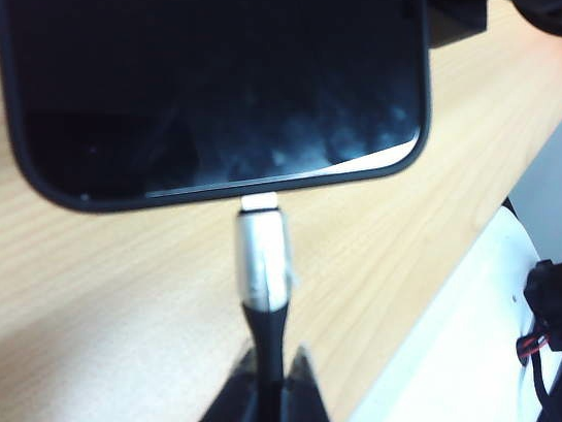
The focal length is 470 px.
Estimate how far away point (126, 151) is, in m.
0.075
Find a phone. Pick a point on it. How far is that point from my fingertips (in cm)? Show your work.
Where the fingertips would meet: pixel (274, 363), depth ≈ 9.5 cm
Phone: pixel (218, 61), depth ≈ 8.0 cm
Ahead = object depth - fingertip depth = 8.0 - 9.5 = -1.5 cm
Right of the fingertips ≈ -0.8 cm
Down from the fingertips ≈ -5.7 cm
Straight-line distance = sqrt(ahead^2 + right^2 + down^2) = sqrt((-1.5)^2 + (-0.8)^2 + (-5.7)^2) = 5.9 cm
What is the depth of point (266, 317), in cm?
8.6
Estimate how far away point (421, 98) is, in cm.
9.7
